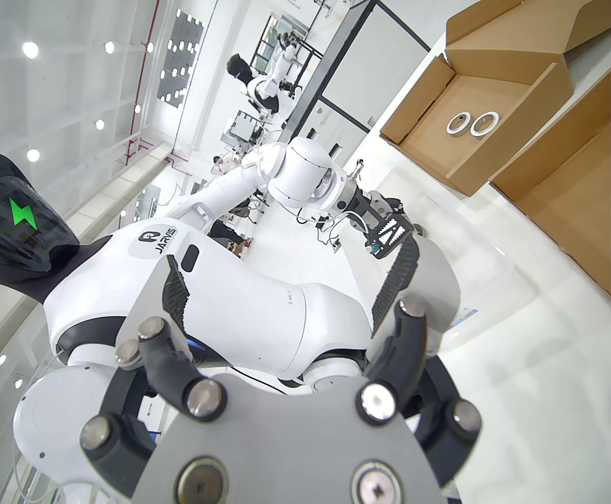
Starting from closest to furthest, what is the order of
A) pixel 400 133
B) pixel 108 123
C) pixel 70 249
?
1. pixel 70 249
2. pixel 400 133
3. pixel 108 123

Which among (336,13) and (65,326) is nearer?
(65,326)

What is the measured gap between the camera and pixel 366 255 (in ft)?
1.884

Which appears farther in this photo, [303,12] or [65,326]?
[303,12]

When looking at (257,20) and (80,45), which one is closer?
(80,45)

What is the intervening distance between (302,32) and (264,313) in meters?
7.141

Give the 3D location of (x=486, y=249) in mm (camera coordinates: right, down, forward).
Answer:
(295, 9, 330)

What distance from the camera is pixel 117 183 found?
5.285m

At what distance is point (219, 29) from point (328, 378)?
23.257 ft

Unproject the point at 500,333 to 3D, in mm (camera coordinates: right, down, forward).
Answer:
(272, 118, 277)

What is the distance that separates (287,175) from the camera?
368 mm

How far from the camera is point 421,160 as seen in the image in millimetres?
517

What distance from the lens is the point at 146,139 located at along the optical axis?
633.4cm

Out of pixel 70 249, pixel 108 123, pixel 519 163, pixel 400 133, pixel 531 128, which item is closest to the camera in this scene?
pixel 519 163

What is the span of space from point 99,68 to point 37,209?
566.5 cm

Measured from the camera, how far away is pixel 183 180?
628.0 cm

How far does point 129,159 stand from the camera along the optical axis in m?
5.989

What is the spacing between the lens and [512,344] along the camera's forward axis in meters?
0.262

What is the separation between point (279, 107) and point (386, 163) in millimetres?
1860

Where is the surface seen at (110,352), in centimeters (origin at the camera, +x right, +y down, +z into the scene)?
(-25.8, 15.5, 32.0)

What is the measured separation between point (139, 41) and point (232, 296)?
6729 mm

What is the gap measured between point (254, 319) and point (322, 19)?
24.826ft

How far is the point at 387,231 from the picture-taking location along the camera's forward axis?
330 mm
